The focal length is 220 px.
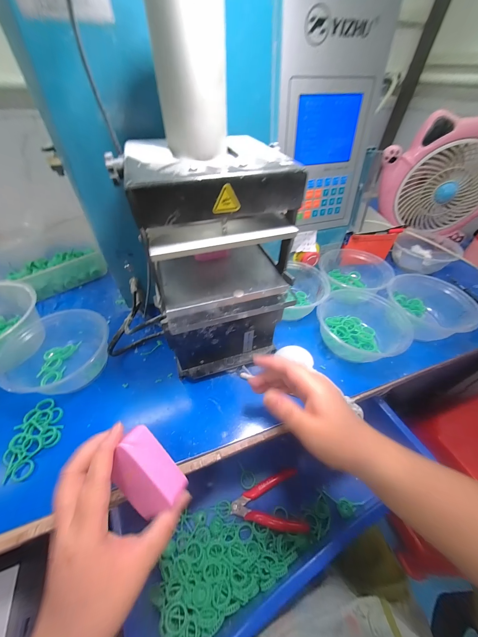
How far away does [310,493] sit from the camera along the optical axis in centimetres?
35.7

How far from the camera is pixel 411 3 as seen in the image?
23.86 inches

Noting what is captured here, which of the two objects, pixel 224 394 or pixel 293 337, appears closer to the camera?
pixel 224 394

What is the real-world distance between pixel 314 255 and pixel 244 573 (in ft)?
1.66

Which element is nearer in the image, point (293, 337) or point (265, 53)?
point (265, 53)

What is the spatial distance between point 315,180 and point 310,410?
1.196 feet

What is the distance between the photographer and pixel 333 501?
1.139 feet

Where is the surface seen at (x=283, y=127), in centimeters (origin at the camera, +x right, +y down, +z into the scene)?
(6.3, -27.2, 32.0)

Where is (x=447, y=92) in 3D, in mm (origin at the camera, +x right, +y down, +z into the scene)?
(581, -630, 626)

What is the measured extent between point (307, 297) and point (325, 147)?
248 millimetres

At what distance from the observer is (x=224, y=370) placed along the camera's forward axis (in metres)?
0.35

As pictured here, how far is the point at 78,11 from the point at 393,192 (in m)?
0.59

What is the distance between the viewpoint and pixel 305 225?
1.379ft

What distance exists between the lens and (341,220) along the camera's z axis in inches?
17.23

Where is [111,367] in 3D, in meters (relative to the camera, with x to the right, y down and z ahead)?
(-0.207, 0.080, 0.363)

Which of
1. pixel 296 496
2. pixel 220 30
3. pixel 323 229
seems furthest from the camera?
pixel 323 229

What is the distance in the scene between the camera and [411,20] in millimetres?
622

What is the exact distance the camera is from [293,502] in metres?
0.35

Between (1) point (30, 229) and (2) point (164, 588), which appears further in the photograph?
(1) point (30, 229)

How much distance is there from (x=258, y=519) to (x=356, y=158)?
0.59 meters

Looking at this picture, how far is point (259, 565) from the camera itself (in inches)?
11.87

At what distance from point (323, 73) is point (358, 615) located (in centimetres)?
65.9

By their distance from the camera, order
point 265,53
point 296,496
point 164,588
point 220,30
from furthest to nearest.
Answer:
point 296,496, point 164,588, point 265,53, point 220,30
